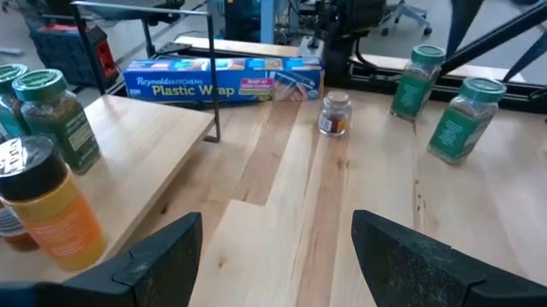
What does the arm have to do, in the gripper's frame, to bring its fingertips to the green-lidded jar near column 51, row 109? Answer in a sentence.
I'd say 7.9 in to the left, 0.5 in up and 7.9 in forward.
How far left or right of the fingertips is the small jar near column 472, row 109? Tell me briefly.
Approximately 10.2 in to the right.
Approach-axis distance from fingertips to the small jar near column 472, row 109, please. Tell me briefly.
About 10.7 in.
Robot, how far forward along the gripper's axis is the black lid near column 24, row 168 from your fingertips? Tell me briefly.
Close to 3.3 in.
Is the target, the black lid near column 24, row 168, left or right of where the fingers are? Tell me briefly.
From what I can see, left.
